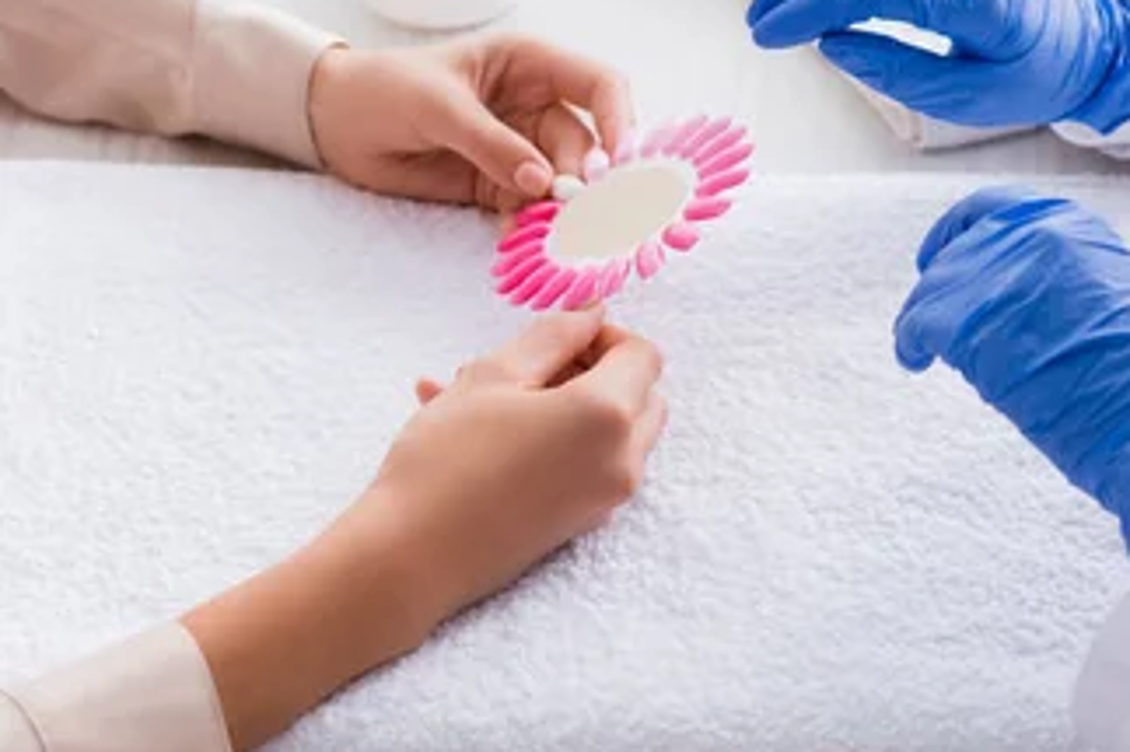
### Measure the colorful nail tip sample at <610, 271> for me, longest side. I need it in m. Roughly is fine.
0.1

